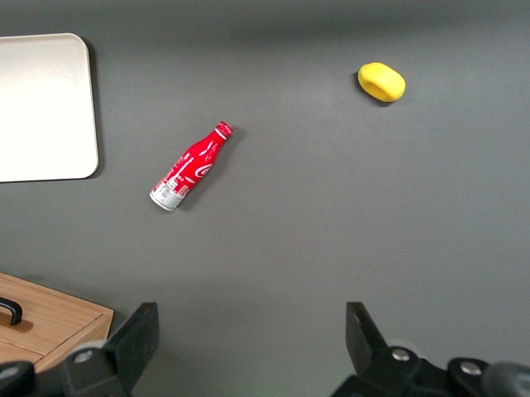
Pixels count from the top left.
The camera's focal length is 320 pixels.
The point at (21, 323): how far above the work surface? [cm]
approximately 12.0 centimetres
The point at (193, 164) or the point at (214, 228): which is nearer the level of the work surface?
the point at (214, 228)
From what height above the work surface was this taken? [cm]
approximately 60.2 centimetres
